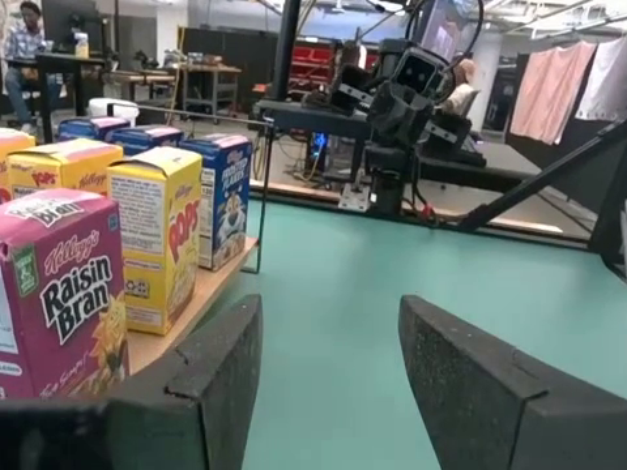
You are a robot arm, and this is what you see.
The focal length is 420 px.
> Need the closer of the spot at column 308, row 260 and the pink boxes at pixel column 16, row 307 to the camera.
That's the pink boxes at pixel column 16, row 307.
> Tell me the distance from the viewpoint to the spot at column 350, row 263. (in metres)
Roughly 0.575 m.
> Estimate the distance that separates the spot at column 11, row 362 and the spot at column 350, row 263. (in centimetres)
I get 45.0 cm.
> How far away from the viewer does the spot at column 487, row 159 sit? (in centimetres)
119.2 cm from the camera.
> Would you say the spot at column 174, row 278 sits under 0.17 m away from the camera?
No
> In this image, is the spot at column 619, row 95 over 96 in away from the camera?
Yes
